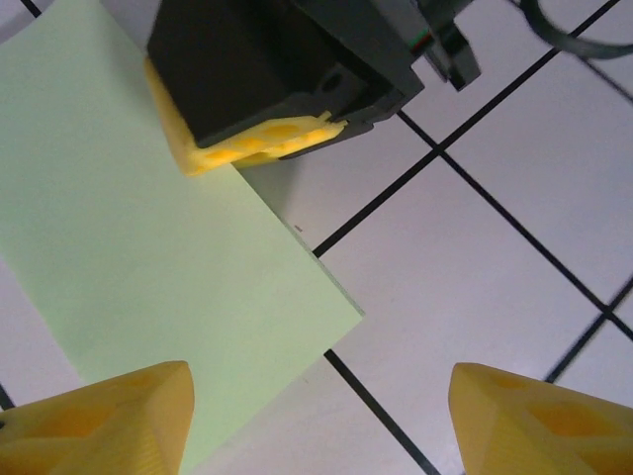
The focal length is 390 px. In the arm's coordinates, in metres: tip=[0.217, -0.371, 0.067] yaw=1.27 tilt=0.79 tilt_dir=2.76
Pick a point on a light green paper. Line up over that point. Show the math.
Light green paper: pixel (148, 264)
Where the gripper would land: (306, 377)
Gap right in the image ≈ -0.065 m
Gap up in the image ≈ 0.044 m
Image right, in the arm's axes = (cos(yaw), sin(yaw)) = (cos(1.27), sin(1.27)) = (0.296, 0.955)
Image up, in the arm's axes = (-sin(yaw), cos(yaw)) = (-0.955, 0.296)
Move = gap right × image right + gap up × image up = -0.065 × (0.296, 0.955) + 0.044 × (-0.955, 0.296) = (-0.061, -0.049) m
New position = tip + move = (0.217, -0.371) + (-0.061, -0.049) = (0.156, -0.420) m
Distance to move = √((-0.061)² + (-0.049)²) = 0.078 m
Lined up already (within 0.02 m)? 0.078 ≥ 0.02, so no
